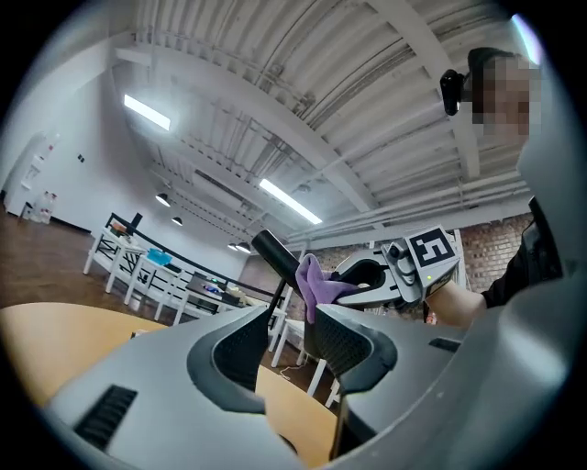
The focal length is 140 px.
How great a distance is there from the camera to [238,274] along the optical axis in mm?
5162

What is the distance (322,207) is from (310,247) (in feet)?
3.590

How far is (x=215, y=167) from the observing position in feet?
8.234

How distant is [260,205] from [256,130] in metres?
1.521

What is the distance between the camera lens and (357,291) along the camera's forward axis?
204mm

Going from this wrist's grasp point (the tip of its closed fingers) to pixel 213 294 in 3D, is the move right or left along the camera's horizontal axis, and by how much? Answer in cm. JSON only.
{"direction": "left", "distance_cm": 98.0}

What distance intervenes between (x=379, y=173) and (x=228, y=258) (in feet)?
17.017

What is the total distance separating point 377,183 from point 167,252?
12.286ft

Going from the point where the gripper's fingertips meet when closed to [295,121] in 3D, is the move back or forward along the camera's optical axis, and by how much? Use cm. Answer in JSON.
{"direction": "forward", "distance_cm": 126.4}

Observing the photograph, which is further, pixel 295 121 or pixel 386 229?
pixel 386 229

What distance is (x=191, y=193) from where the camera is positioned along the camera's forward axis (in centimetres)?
358.1

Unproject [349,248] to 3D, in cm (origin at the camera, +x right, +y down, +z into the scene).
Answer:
(115.3, 26.3, 250.8)

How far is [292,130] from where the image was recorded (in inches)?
52.45

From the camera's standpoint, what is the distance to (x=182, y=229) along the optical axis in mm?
4322

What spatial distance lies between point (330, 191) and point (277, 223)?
6.248ft

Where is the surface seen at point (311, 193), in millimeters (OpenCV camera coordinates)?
(418, -783, 2550)

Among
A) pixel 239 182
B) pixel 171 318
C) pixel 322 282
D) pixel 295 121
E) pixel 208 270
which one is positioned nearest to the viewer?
pixel 322 282

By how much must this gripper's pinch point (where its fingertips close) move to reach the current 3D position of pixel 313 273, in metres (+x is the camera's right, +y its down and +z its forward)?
(0.027, 0.004, 0.090)

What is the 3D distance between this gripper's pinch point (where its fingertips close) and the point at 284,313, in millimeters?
2431

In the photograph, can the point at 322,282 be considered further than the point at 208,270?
No

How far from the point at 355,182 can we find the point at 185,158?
124.12 inches

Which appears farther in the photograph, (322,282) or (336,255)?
(336,255)

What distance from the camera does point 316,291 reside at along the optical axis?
18.9 cm

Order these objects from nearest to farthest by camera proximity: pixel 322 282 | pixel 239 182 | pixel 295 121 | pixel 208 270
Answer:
pixel 322 282 < pixel 295 121 < pixel 208 270 < pixel 239 182

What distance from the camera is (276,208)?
315.4 cm

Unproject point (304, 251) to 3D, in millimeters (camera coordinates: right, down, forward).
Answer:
(363, 431, 3386)

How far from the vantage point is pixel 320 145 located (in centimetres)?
153.2
